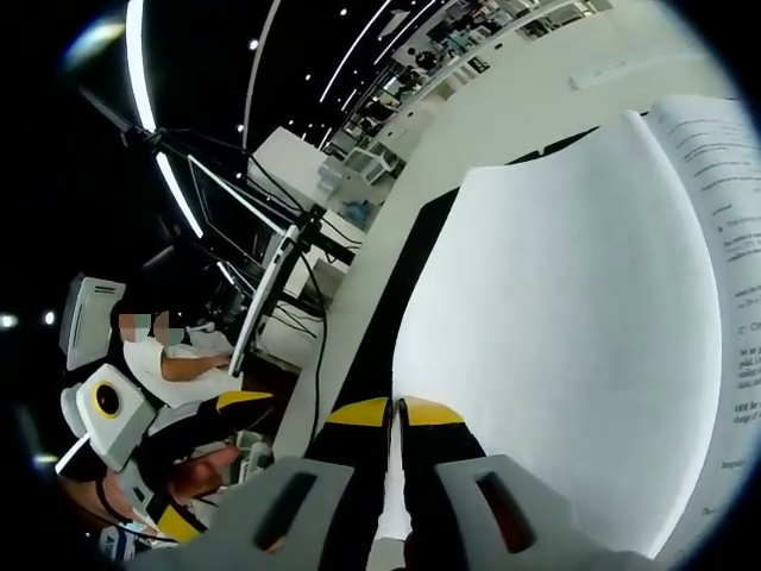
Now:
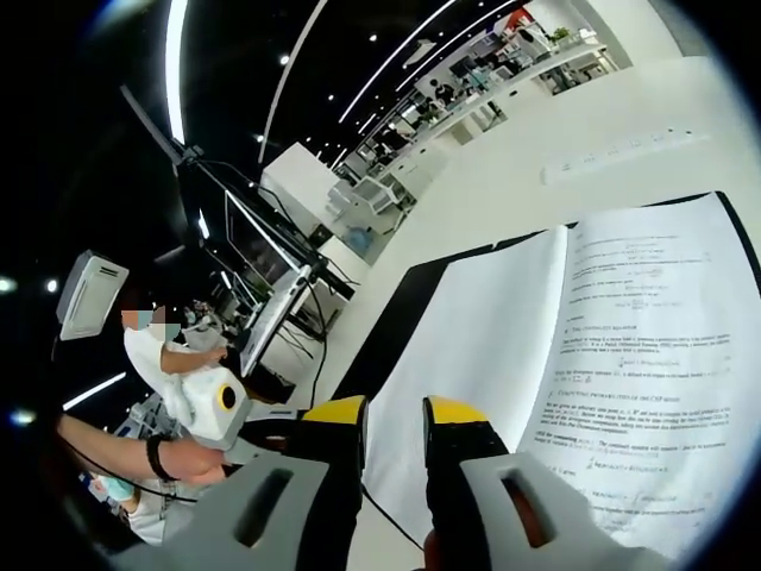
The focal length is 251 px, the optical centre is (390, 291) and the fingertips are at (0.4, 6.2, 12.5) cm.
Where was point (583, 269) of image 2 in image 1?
[693, 149]
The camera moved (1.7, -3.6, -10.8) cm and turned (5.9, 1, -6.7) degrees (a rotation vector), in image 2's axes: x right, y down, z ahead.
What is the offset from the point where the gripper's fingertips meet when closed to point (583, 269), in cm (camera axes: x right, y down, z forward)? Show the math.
Match in image 1: (693, 149)
Lens distortion: too large to triangulate
Estimated depth ≈ 15.7 cm
Right of the camera ≈ 15.4 cm
Down from the camera ≈ -1.7 cm
From the fingertips = (right, down, depth) - fingertips = (15.4, -1.7, 15.7) - (0.4, 6.2, 12.5) = (15.0, -7.9, 3.2) cm
Between the fingers? no
